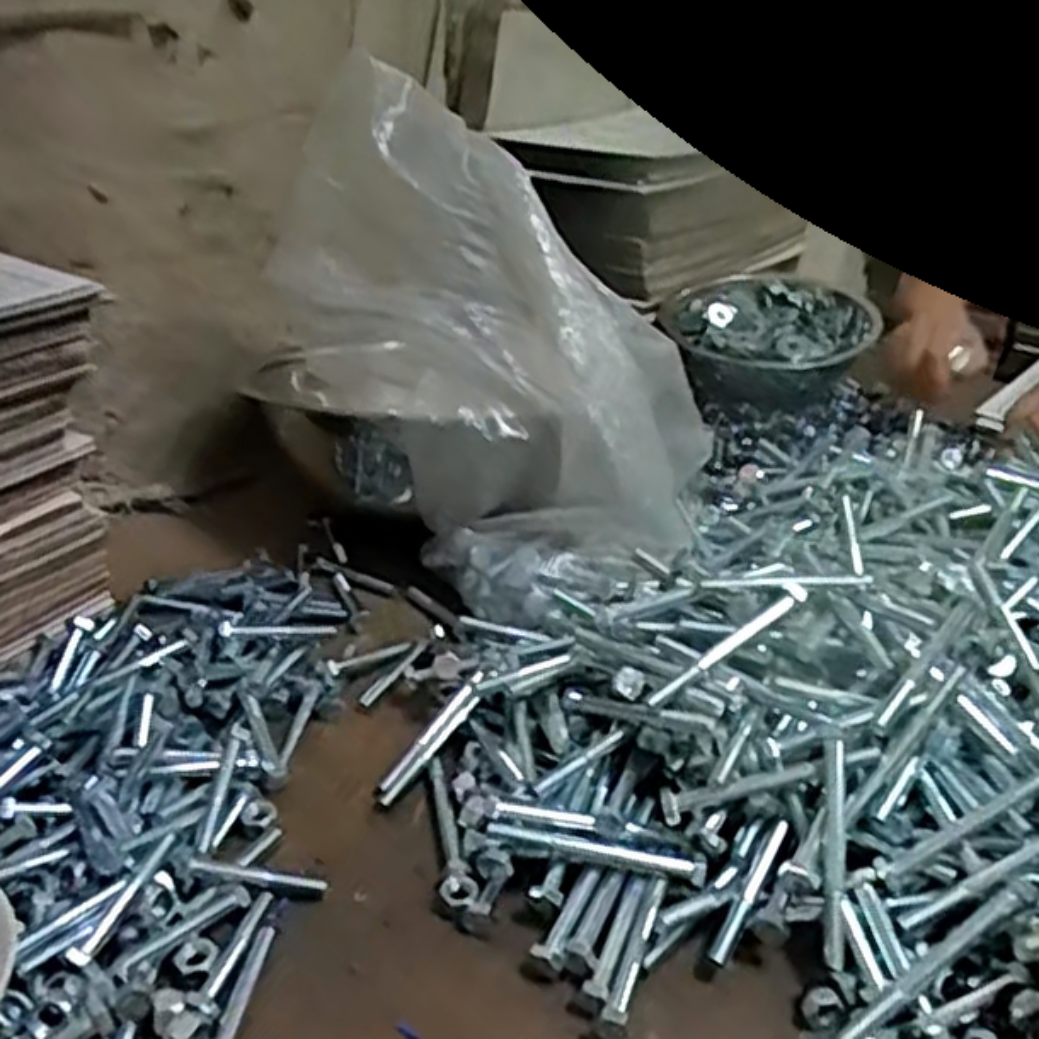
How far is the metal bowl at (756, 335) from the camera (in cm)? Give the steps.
Endpoints: (660, 325), (883, 326)
Actual size ≈ 23.0 cm
Size in pixels = sqrt((883 - 660)^2 + (326 - 325)^2) = 223 px
Focal length ≈ 1060 px
Distance from the camera = focal length * actual size / size in pixels = 1060 * 23.0 / 223 = 109.3 cm
